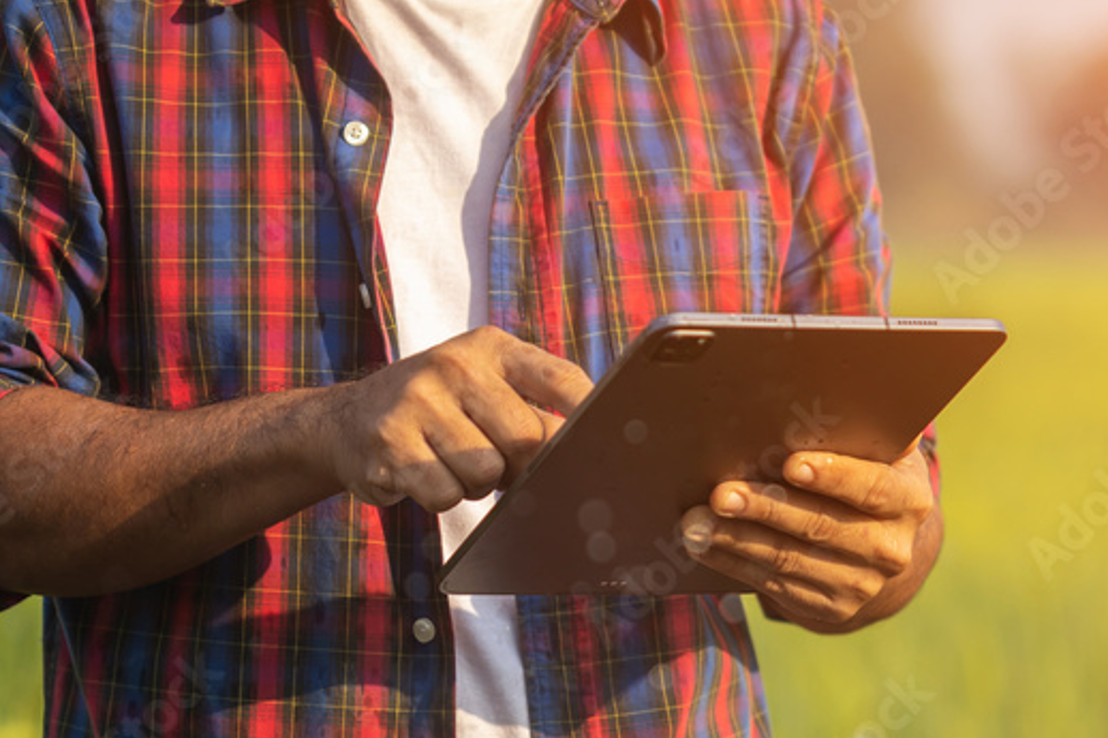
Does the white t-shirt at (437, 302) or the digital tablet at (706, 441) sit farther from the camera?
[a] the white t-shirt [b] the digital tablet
a
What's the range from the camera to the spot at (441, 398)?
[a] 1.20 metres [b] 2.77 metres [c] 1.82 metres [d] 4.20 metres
a
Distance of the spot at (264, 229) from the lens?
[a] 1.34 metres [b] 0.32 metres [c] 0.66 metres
a
